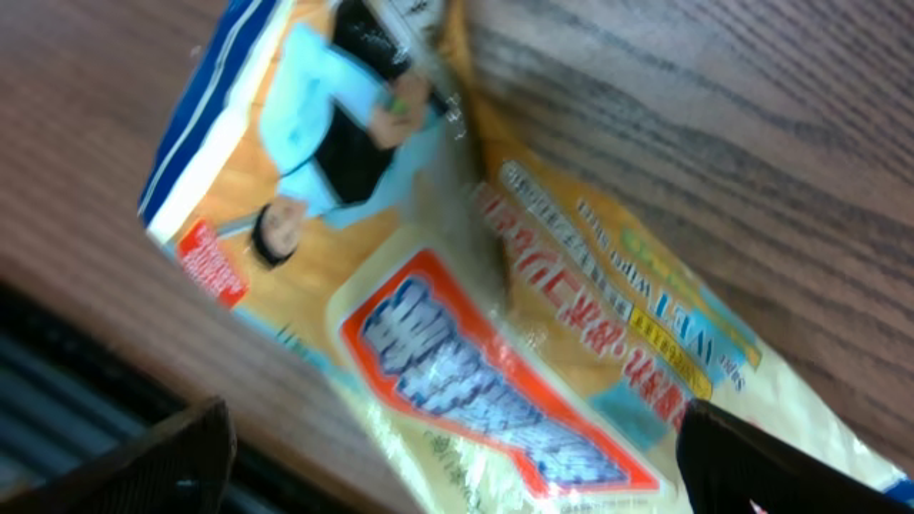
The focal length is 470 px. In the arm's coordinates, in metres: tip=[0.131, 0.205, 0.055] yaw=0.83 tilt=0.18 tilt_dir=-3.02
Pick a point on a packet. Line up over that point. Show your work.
Packet: pixel (487, 341)
Spot straight below the gripper: (471, 340)
Gap right in the picture ≈ 0.004 m
Gap up in the picture ≈ 0.000 m
Picture right, in the arm's axes = (cos(yaw), sin(yaw)) = (cos(0.83), sin(0.83)) = (0.675, 0.738)
Picture up, in the arm's axes = (-sin(yaw), cos(yaw)) = (-0.738, 0.675)
Move = gap right · picture right + gap up · picture up = 0.004 · (0.675, 0.738) + 0.000 · (-0.738, 0.675) = (0.003, 0.003) m
Target = tip + move = (0.131, 0.205) + (0.003, 0.003) = (0.134, 0.208) m
Length of the move = √(0.003² + 0.003²) = 0.004 m
Lined up already (within 0.02 m)? 0.004 < 0.02, so yes
